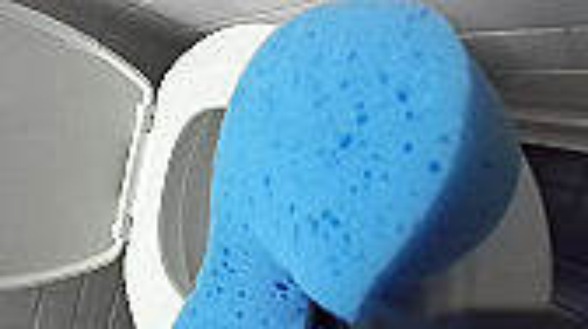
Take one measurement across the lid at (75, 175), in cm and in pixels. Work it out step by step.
True size ≈ 34.0 cm
Edge pixels: (75, 33), (75, 274)
Size in the image = 274 − 33 = 241 px
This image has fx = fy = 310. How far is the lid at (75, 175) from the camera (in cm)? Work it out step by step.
Depth = focal length × true size ÷ size in the image = 310 × 34.0 ÷ 241 = 43.7 cm
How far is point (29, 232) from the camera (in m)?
0.419
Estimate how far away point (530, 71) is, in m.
0.271
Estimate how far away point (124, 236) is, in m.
0.459
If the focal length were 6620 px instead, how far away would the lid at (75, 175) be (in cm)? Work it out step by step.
Depth = focal length × true size ÷ size in the image = 6620 × 34.0 ÷ 241 = 933.9 cm
